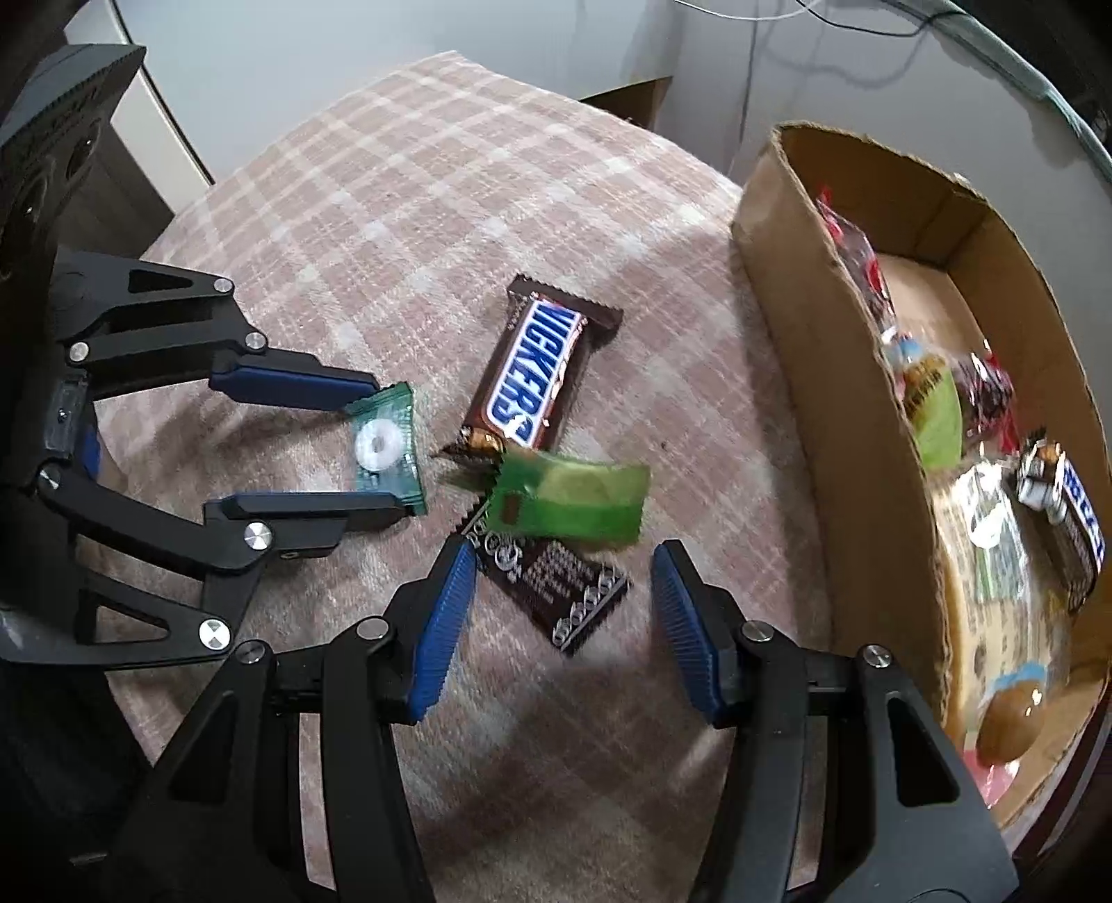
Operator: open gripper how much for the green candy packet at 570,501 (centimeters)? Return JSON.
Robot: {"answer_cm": 2.3}
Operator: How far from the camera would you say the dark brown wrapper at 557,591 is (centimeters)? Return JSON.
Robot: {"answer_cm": 11.5}
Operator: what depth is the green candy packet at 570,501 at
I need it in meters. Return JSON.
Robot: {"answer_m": 0.113}
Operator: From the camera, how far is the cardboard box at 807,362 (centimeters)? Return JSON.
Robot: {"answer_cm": 11.9}
